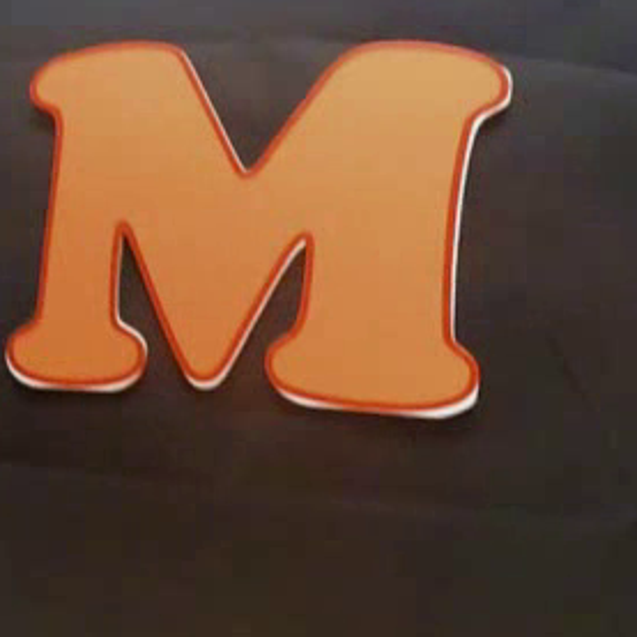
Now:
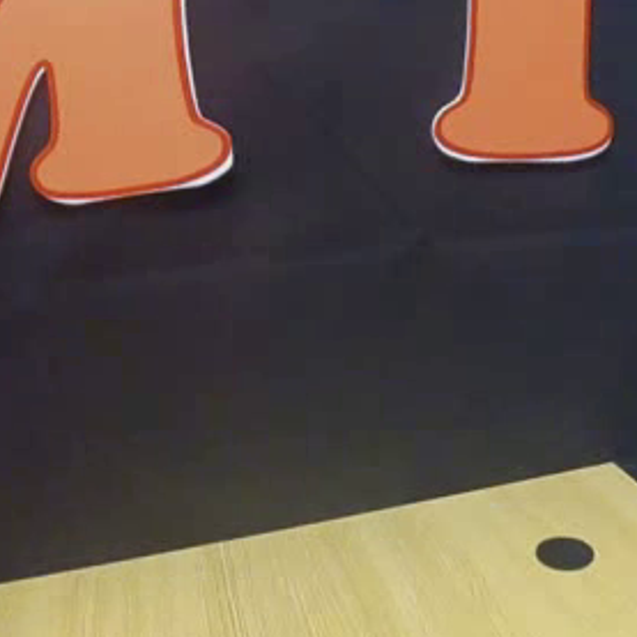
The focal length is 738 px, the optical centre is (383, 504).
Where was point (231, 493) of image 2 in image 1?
out of view
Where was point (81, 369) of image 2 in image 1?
[263, 572]
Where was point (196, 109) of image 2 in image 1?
[451, 331]
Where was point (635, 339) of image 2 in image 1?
out of view
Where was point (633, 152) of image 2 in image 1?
out of view
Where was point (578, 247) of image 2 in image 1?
out of view
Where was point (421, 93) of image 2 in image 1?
out of view
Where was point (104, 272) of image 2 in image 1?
[316, 480]
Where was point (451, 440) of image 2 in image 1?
out of view
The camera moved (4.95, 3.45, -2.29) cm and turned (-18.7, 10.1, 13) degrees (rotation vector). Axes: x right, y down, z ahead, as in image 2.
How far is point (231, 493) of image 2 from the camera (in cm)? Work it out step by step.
In image 1: out of view, so can't triangulate
Depth by eye ≈ 66.0 cm
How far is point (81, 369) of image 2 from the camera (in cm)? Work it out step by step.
In image 1: (263, 572)
Lens distortion: too large to triangulate
Depth by eye ≈ 54.7 cm
